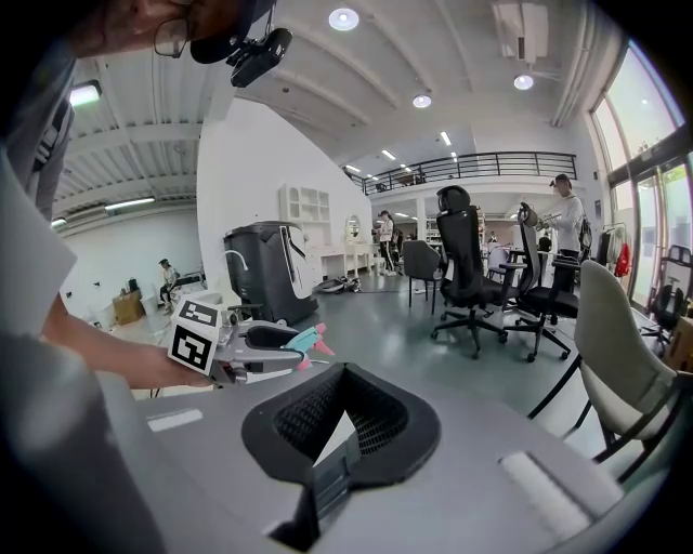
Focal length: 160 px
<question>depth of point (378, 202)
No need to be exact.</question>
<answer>5.9 metres</answer>
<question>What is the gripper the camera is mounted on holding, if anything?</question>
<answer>It doesn't appear to be holding anything.</answer>
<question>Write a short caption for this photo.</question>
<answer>Handheld gripper in a bright, open workspace</answer>
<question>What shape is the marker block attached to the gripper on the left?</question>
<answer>Roughly a cube</answer>
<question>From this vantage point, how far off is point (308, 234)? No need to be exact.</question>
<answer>3.0 metres</answer>
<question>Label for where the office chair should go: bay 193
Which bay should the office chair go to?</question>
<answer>The office chair should go to bay 193.</answer>
